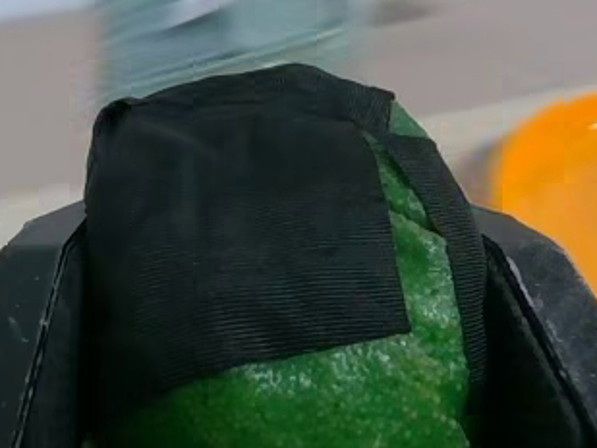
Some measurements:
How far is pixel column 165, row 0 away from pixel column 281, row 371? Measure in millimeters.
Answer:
~343 mm
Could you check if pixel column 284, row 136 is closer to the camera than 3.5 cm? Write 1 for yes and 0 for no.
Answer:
0
